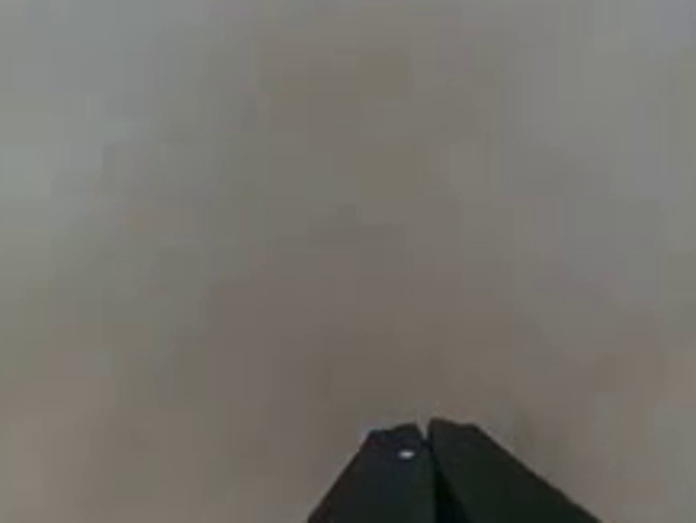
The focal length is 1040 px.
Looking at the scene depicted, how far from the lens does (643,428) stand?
111mm

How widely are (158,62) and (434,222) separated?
3.2 centimetres

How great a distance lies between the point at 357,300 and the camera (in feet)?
0.353

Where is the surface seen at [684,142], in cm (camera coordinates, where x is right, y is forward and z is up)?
(3.4, 10.6, 1.2)

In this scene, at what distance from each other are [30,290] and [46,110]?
0.018m

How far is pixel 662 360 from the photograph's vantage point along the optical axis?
110 millimetres

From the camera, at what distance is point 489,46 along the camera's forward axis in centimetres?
10.3

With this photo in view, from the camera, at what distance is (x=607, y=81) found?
0.104 metres

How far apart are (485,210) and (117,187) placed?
0.037 metres

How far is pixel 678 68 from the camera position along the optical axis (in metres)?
0.104

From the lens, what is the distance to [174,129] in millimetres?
104

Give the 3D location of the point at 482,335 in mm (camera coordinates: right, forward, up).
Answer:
(14, 109, -8)

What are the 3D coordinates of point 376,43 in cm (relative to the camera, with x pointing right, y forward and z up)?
(0.3, 10.3, 2.2)

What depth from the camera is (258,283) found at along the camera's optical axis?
0.107 m

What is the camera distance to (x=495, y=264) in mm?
107

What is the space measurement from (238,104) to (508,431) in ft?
0.145

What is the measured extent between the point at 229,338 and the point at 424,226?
0.023 m

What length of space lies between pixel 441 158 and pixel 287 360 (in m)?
0.026
